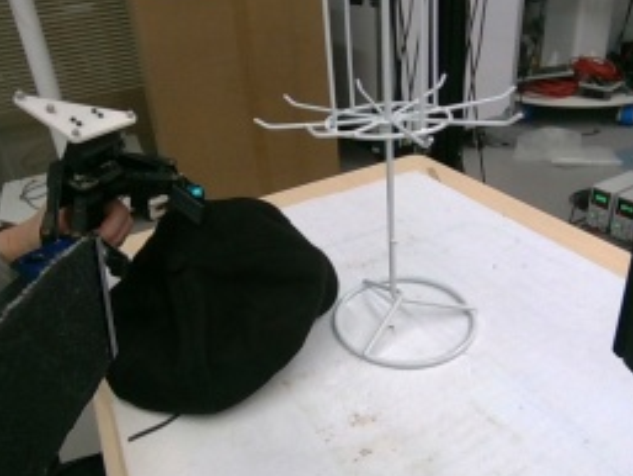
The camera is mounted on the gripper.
Can the camera see the tall cardboard box right now?
Yep
Which sits further from the lens, the point at (x=146, y=457) or the point at (x=456, y=344)?
The point at (x=456, y=344)
